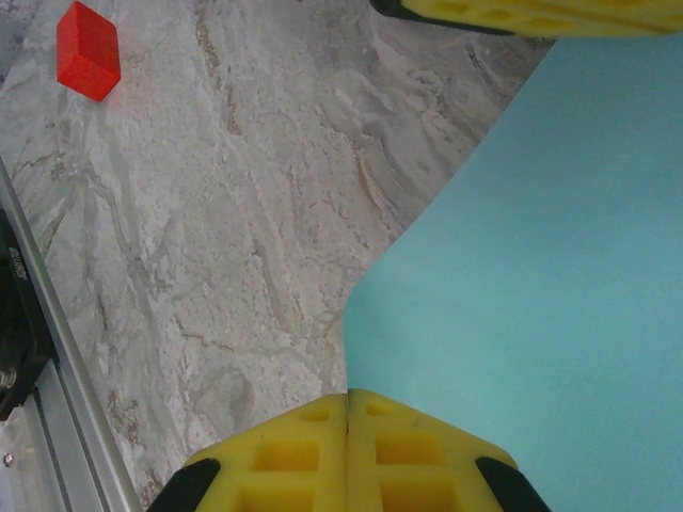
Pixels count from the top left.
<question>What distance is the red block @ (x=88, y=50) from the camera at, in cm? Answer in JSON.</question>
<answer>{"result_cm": 28.5}</answer>
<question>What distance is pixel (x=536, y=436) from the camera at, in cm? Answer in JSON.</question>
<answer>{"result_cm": 10.9}</answer>
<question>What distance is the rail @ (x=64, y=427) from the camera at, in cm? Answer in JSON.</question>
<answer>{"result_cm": 24.5}</answer>
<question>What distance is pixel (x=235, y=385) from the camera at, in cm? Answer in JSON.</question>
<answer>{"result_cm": 17.6}</answer>
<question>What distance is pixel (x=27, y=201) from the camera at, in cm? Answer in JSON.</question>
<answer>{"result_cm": 35.6}</answer>
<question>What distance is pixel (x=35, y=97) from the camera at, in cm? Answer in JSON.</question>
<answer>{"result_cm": 39.9}</answer>
